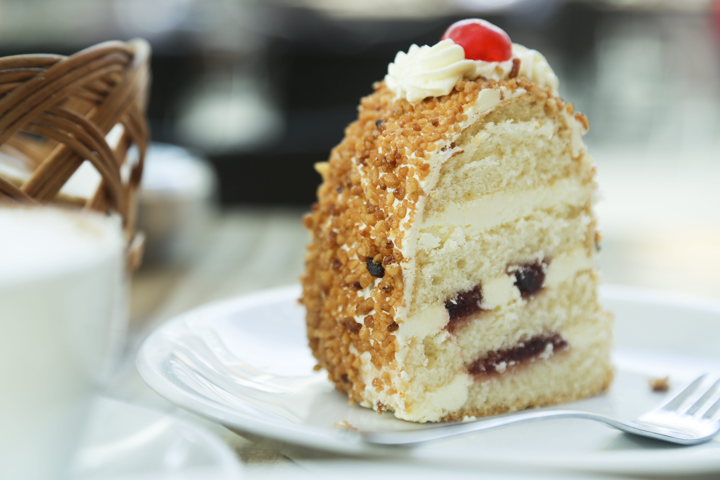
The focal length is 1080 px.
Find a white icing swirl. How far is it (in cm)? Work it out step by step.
Pixel: (454, 66)
Endpoints: (388, 72), (549, 66)
Size in pixels = sqrt((549 - 388)^2 + (72 - 66)^2) = 161 px
Actual size: about 4.7 cm
Depth = focal length * actual size / size in pixels = 1080 * 4.7 / 161 = 31.5 cm
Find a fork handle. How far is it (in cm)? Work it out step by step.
Pixel: (484, 425)
Endpoints: (361, 436), (644, 432)
Size in pixels = sqrt((644 - 361)^2 + (436 - 432)^2) = 283 px
Actual size: about 7.2 cm
Depth = focal length * actual size / size in pixels = 1080 * 7.2 / 283 = 27.5 cm
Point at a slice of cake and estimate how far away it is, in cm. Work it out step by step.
Pixel: (458, 239)
Endpoints: (452, 417), (469, 20)
Size in pixels = sqrt((469 - 452)^2 + (417 - 20)^2) = 397 px
Actual size: about 11.6 cm
Depth = focal length * actual size / size in pixels = 1080 * 11.6 / 397 = 31.6 cm
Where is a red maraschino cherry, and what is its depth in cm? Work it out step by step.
Pixel: (481, 39)
Endpoints: (448, 28), (512, 52)
Size in pixels = sqrt((512 - 448)^2 + (52 - 28)^2) = 68 px
Actual size: about 2.0 cm
Depth = focal length * actual size / size in pixels = 1080 * 2.0 / 68 = 31.8 cm
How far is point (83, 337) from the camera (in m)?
0.226
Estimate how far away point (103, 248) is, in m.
0.225
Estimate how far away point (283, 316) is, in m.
0.370
